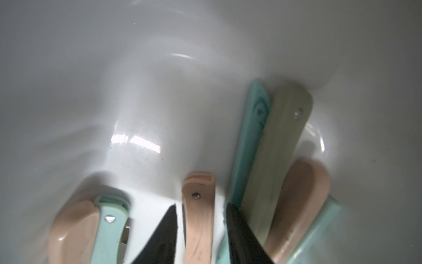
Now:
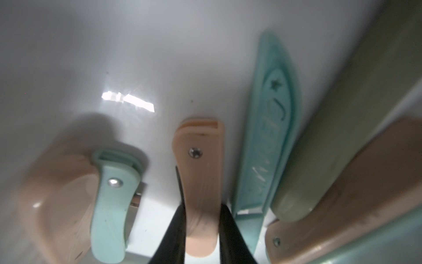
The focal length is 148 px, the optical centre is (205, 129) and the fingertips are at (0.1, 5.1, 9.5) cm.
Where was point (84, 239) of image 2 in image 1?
out of view
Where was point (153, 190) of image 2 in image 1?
[138, 224]
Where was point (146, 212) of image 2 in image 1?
[134, 243]
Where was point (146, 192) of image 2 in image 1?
[133, 226]
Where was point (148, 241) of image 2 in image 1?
out of view
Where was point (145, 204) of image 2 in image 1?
[133, 236]
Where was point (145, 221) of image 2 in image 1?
[134, 253]
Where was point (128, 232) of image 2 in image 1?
[120, 262]
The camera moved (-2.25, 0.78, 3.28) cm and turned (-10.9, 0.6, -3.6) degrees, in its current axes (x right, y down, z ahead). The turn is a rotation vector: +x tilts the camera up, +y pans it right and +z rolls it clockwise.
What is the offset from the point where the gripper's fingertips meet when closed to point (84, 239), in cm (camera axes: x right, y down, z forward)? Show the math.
Match in image 1: out of view, so can't triangulate
Depth ≈ 8.1 cm
Right of the camera ≈ -6.6 cm
Down from the camera ≈ 5.6 cm
Offset = (right, down, depth) - fingertips = (-6.6, 5.6, 8.1) - (0.1, 5.1, 9.5) = (-6.7, 0.5, -1.4) cm
Would closing now pinch that exact spot? no
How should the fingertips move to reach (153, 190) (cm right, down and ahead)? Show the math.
Match in image 1: (138, 224)
Lens distortion: small
Without the rotation = (138, 224) rotated by (10.9, -0.6, 3.6) degrees = (138, 185)
Disparity in x = 138 - 153 = -15 px
Pixels from centre = 138 - 205 = -67 px
Depth = (focal length × move right - pixels from centre × move ahead) / disparity = (148 × (-2.25) - (-67) × 3.28) / (-15) = (-333 - (-219.76)) / (-15) = -113.24 / (-15) = 7.5 cm
Right of the camera ≈ -2.6 cm
Down from the camera ≈ 2.9 cm
Offset = (right, down, depth) - fingertips = (-2.6, 2.9, 7.5) - (0.1, 5.1, 9.5) = (-2.7, -2.2, -2.0) cm
Would closing now pinch that exact spot? no
